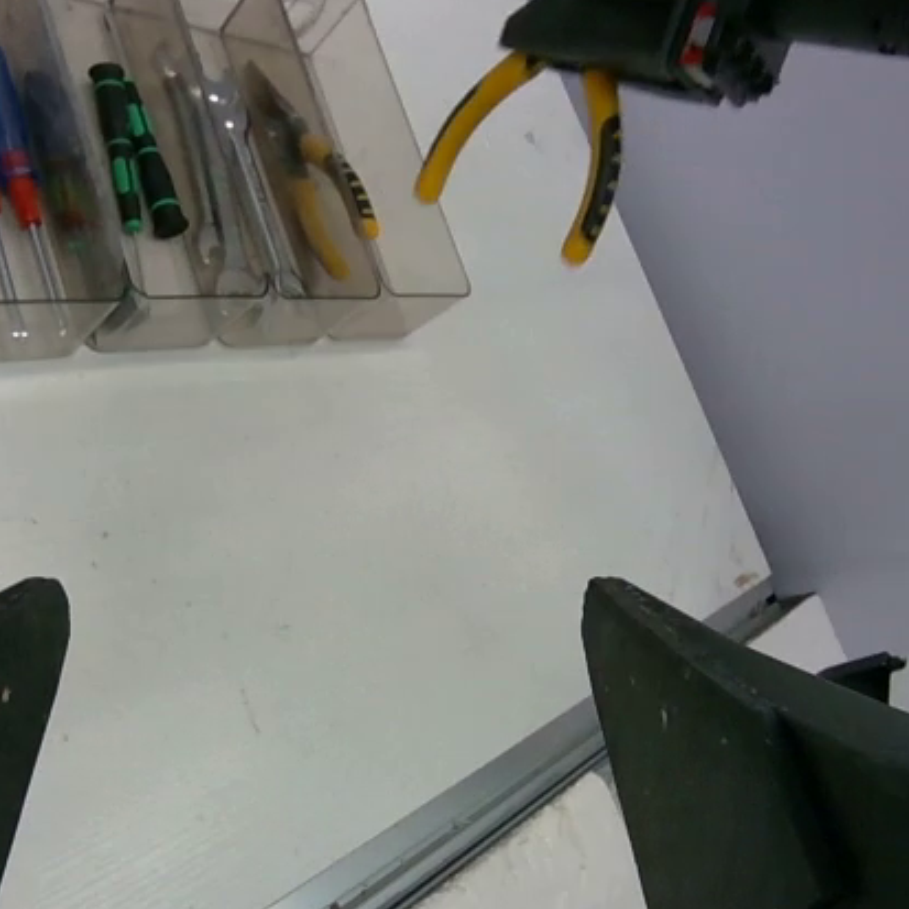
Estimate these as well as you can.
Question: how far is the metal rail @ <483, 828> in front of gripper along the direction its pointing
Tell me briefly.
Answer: Roughly 7.8 cm ahead of the tips.

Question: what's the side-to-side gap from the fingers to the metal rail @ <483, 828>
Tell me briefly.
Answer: Close to 7.7 cm right.

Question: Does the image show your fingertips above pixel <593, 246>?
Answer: No.

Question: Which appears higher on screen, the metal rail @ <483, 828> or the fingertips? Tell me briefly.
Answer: In the picture, the fingertips appear higher than the metal rail @ <483, 828>.

